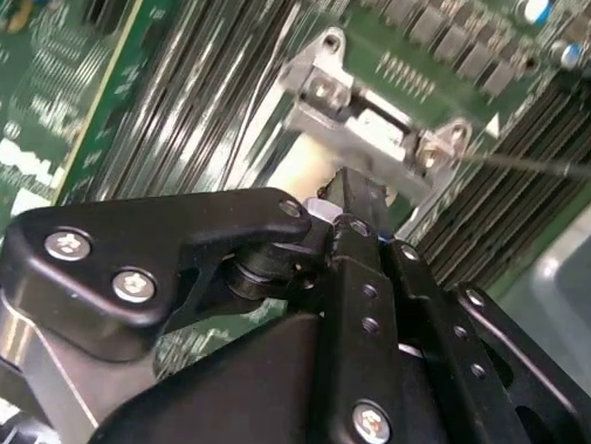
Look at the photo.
When pixel [365, 0] and pixel [538, 177] are compared by camera distance, the farther is pixel [538, 177].
Measured from the camera, pixel [7, 91] is 17.0 cm away.
The z-distance from the camera to pixel [136, 74] is 15.4 cm.
Pixel [12, 191] sits 18.8 cm from the camera.
Relative to the camera, pixel [487, 95] sits at a depth of 16.0 cm.
The camera is separated from pixel [490, 165] by 17.2 cm.
